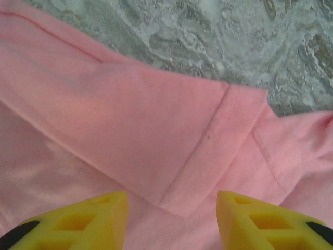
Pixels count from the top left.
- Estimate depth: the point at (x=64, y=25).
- Depth: 11.6cm.
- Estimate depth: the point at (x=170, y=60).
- Depth: 13.4cm.
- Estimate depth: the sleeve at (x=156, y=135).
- Depth: 12.8cm.
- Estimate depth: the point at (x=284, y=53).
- Depth: 16.5cm.
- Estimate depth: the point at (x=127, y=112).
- Depth: 12.2cm.
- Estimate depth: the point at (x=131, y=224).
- Depth: 12.0cm.
